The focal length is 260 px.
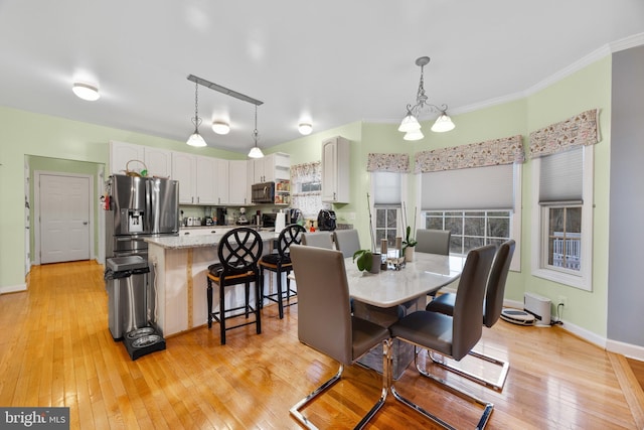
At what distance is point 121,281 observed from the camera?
7.55 feet

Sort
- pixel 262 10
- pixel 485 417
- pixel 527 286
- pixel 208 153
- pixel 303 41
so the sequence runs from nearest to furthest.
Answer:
pixel 485 417 < pixel 262 10 < pixel 303 41 < pixel 527 286 < pixel 208 153

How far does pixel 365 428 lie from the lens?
4.63 ft

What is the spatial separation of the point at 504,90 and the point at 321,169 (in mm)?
2538

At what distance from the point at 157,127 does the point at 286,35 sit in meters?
3.25

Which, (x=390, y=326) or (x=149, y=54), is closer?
(x=390, y=326)

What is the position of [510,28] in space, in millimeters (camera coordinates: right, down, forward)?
(1466, -1447, 1983)

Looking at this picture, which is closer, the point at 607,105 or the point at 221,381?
the point at 221,381

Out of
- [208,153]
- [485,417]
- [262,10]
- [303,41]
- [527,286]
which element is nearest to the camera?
[485,417]

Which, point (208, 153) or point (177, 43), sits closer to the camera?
point (177, 43)

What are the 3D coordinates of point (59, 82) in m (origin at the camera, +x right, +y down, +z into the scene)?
(-2.87, -1.46, 2.80)

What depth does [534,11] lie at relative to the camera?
5.96ft

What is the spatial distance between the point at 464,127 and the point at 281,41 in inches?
103

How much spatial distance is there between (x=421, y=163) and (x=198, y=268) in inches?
127

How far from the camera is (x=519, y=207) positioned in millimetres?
3039

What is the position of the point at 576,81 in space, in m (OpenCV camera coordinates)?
(2.47, -1.30, 2.48)

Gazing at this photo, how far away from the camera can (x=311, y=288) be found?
4.71ft

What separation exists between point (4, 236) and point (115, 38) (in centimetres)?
355

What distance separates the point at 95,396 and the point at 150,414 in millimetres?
465

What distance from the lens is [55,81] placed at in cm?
278

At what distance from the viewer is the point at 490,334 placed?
249cm

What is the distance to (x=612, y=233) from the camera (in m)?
2.22

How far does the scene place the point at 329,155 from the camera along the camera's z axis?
3914 mm
